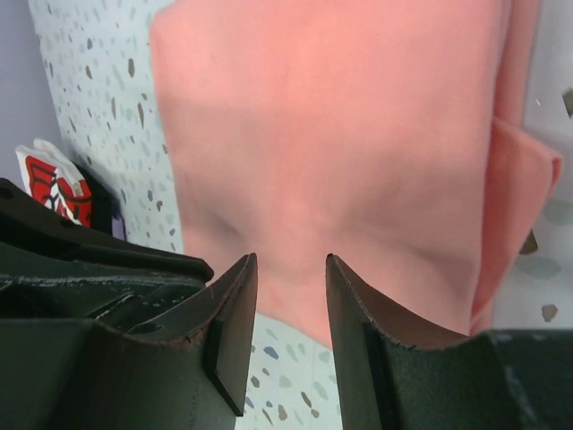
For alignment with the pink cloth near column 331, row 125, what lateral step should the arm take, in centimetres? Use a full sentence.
Relative to the jaws, the side-to-side position of the pink cloth is 1.9 cm right.
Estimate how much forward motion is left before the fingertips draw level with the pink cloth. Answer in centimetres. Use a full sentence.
The axial distance from the jaws to the pink cloth is 5.7 cm.
